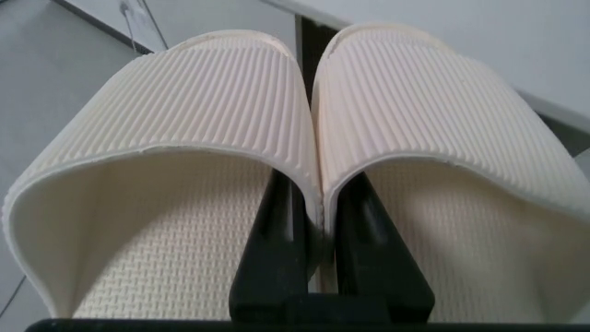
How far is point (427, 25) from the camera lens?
25.8 cm

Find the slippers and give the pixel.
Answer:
[305,120]

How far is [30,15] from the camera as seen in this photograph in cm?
172.4

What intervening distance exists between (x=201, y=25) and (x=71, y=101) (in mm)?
886

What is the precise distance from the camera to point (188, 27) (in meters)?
1.076

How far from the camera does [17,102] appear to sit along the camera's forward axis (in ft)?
4.814

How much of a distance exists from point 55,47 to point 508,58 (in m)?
2.060

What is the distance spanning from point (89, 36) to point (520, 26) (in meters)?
1.974

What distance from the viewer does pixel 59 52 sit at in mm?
1592

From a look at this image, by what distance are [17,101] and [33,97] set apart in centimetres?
8.1

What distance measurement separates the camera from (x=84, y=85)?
1.483 m

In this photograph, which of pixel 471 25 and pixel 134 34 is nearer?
pixel 471 25

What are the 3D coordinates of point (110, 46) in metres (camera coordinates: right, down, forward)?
(-0.961, -0.624, 1.582)

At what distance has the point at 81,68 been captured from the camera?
153.0 cm

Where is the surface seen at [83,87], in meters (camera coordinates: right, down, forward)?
(-1.029, -0.383, 1.477)

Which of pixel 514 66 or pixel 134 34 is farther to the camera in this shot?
pixel 134 34

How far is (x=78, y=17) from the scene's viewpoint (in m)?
1.695
